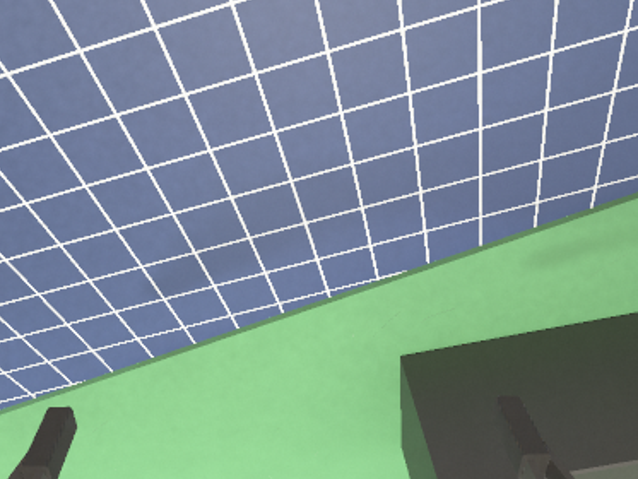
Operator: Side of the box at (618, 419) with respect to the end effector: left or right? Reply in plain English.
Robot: right
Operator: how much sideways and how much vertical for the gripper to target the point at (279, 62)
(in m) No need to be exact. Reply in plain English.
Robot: 0.00 m to the left and 0.07 m up, then it's aligned.
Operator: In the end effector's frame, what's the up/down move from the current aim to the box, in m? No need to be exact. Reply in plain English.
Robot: Around 0.03 m down, I think.
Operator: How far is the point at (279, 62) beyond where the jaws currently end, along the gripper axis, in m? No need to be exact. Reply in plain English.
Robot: About 0.02 m, forward only.
